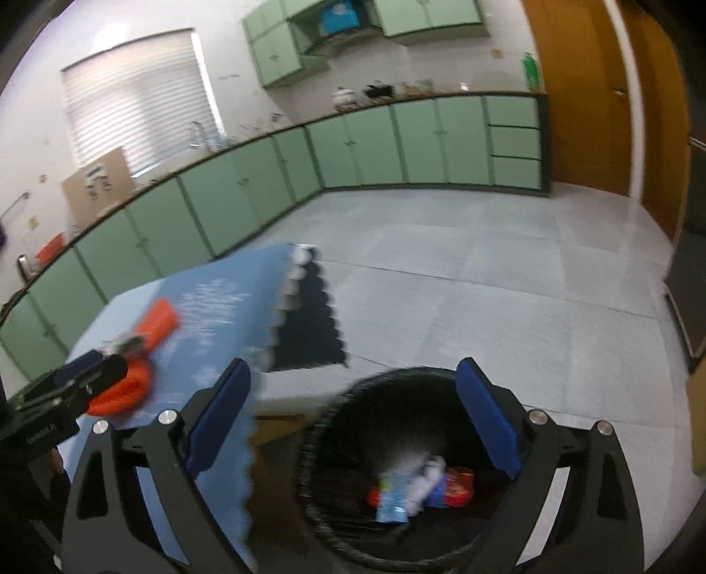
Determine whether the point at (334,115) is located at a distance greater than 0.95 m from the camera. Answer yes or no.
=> Yes
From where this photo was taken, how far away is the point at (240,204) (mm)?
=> I'd say 1885 mm.
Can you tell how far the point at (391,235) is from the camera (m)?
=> 1.505 m or so.
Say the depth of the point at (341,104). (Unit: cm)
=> 208.6 cm from the camera.
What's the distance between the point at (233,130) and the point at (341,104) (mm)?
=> Roughly 1067 mm.
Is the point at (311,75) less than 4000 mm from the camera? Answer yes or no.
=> Yes
